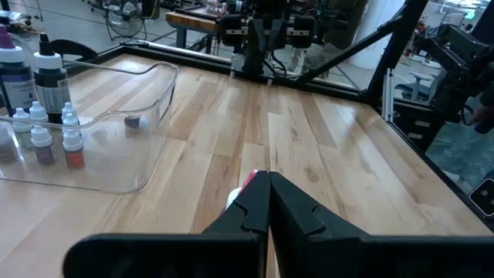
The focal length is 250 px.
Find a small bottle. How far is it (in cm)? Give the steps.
Position in the image: (42, 139)
Endpoints: (33, 146), (53, 143)
Size in pixels = √((53 - 33)² + (146 - 143)²) = 20 px
True size ≈ 2.2 cm
Distance from the camera = focal length × true size / size in pixels = 250 × 2.2 / 20 = 27.5 cm
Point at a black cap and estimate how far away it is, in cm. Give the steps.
Position in the image: (45, 45)
Endpoints: (47, 35), (47, 55)
Size in pixels = 55 - 35 = 20 px
True size ≈ 2.5 cm
Distance from the camera = focal length × true size / size in pixels = 250 × 2.5 / 20 = 31.2 cm
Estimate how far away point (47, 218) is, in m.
0.23
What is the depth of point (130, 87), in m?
0.52
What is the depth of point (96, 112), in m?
0.41
